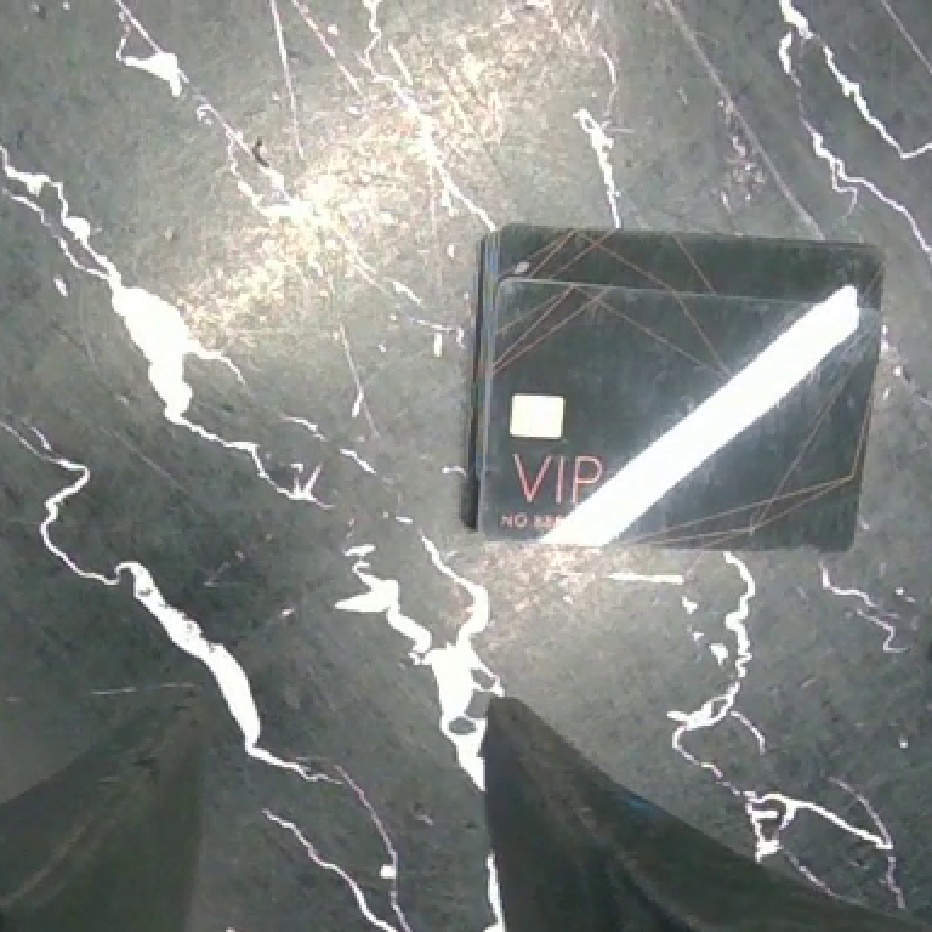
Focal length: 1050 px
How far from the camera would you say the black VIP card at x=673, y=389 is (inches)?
Around 8.7 inches.
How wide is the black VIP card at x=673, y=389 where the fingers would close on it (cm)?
I'd say 8.8 centimeters.
